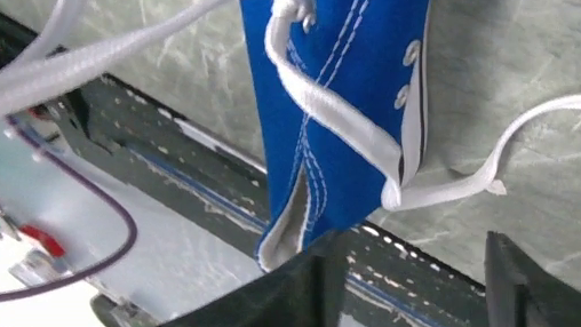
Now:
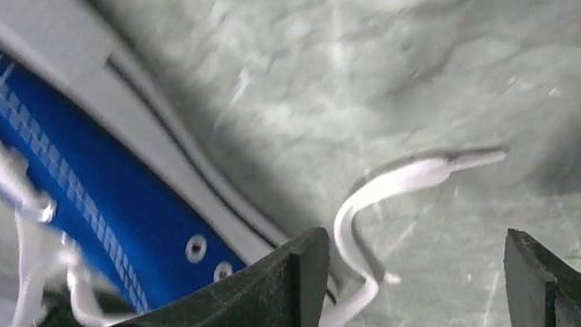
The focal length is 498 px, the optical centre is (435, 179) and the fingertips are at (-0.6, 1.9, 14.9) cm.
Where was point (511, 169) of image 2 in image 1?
out of view
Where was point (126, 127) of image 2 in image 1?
out of view
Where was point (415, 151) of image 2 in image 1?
out of view
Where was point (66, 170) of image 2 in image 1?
out of view
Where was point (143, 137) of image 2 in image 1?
out of view
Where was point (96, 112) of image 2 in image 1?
out of view
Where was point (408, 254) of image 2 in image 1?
[555, 174]
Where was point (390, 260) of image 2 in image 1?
[524, 169]
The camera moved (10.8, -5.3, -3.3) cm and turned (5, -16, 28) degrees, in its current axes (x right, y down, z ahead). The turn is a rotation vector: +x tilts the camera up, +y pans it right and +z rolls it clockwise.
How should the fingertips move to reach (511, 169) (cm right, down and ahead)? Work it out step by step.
Same point in image 1: out of view, so can't triangulate
Depth by eye ≈ 15.2 cm
Right of the camera = (x − centre x) × depth ÷ focal length = (511 − 435) × 15.2 ÷ 498 = 2.3 cm
Down from the camera = (y − centre y) × depth ÷ focal length = (169 − 179) × 15.2 ÷ 498 = -0.3 cm
Offset = (right, down, depth) − fingertips = (2.3, -0.3, 15.2) − (-0.6, 1.9, 14.9) = (2.9, -2.2, 0.3) cm
Would the fingertips close on that exact spot? no
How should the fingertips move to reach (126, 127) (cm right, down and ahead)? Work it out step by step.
Same point in image 1: out of view, so can't triangulate
Depth by eye ≈ 15.9 cm
Right of the camera = (x − centre x) × depth ÷ focal length = (126 − 435) × 15.9 ÷ 498 = -9.9 cm
Down from the camera = (y − centre y) × depth ÷ focal length = (127 − 179) × 15.9 ÷ 498 = -1.7 cm
Offset = (right, down, depth) − fingertips = (-9.9, -1.7, 15.9) − (-0.6, 1.9, 14.9) = (-9.3, -3.6, 1.0) cm
Would the fingertips close on that exact spot? no
